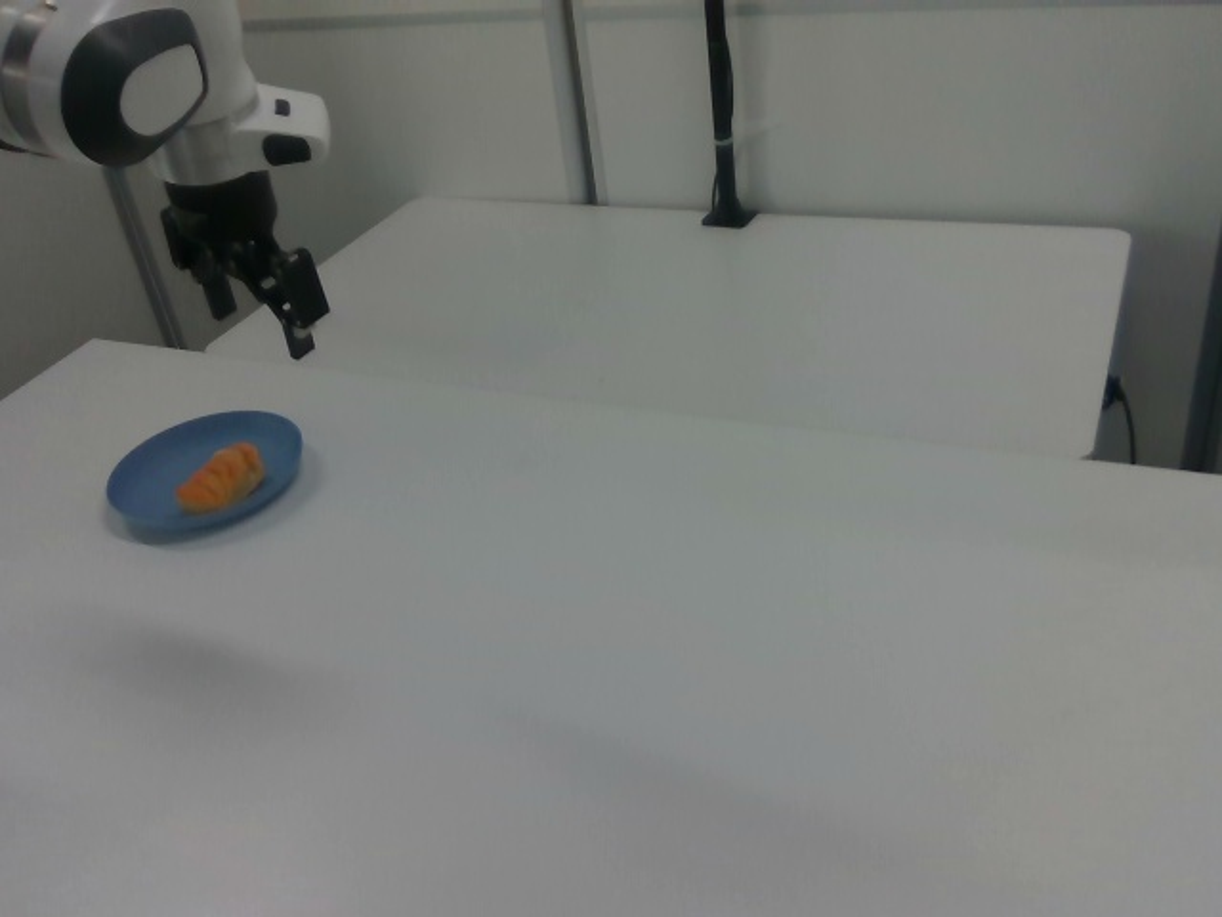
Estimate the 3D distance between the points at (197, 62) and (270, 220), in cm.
16.1
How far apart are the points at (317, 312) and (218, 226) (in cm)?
10.0
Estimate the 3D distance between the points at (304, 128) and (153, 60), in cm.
13.9
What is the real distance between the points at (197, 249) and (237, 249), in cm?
9.5
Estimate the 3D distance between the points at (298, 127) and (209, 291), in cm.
20.4
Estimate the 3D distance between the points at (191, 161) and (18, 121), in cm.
12.8
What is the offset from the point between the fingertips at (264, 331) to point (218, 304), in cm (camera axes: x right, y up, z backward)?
-4.0, 2.3, -0.4
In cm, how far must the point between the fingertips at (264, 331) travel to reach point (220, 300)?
4.7
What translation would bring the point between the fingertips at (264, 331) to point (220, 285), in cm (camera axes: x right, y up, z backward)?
-3.6, 3.8, 0.3
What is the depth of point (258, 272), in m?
0.901
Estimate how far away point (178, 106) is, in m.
0.734
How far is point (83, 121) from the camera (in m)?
0.690
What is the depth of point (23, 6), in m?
0.700
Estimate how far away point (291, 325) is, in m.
0.931
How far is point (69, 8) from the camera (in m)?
0.694
